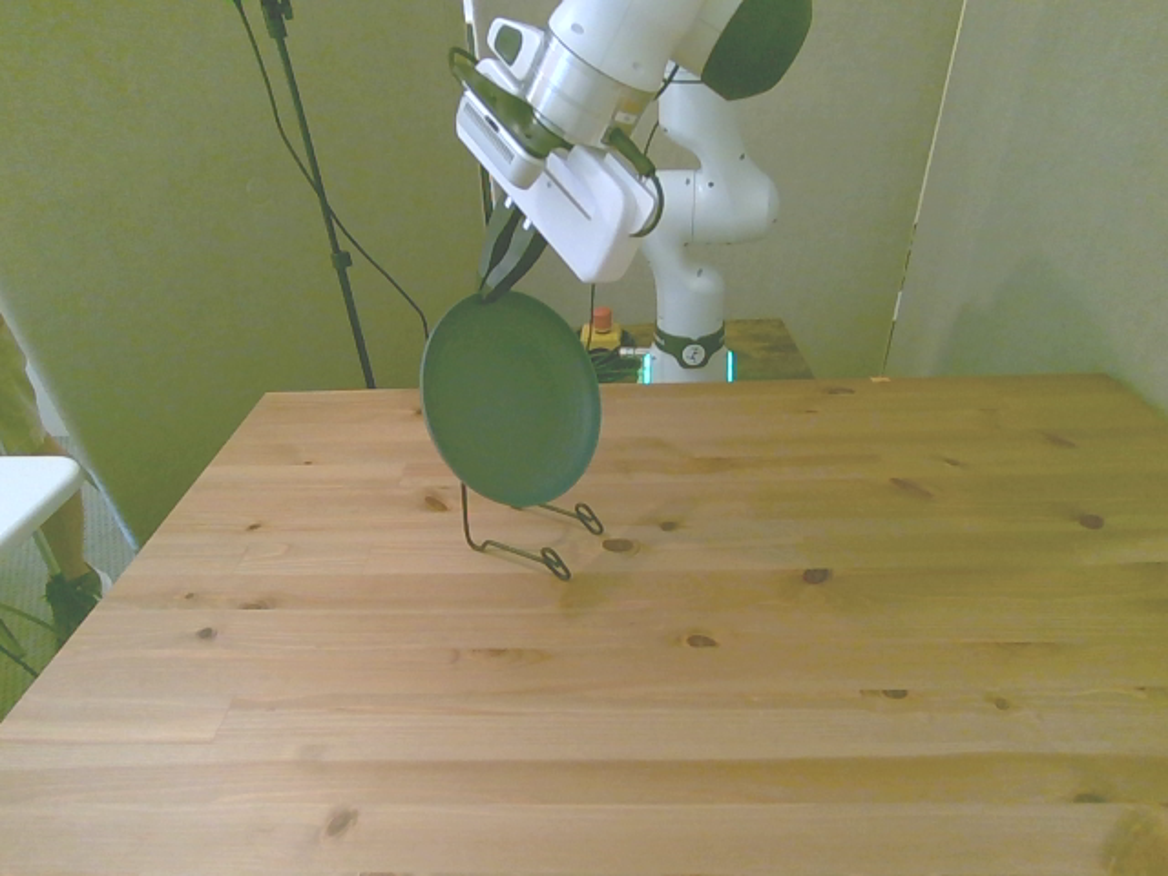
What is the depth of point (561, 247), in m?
0.538
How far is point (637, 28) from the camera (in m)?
0.453
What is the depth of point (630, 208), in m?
0.498
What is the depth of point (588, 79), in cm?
47.2
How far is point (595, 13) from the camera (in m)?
0.453
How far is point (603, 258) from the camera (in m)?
0.514
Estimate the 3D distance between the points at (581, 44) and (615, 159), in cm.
7.6
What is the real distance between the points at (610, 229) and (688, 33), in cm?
16.0
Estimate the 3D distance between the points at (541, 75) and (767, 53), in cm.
16.8
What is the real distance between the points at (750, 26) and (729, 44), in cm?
1.8
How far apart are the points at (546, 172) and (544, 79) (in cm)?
6.7
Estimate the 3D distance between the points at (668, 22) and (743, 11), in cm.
8.7
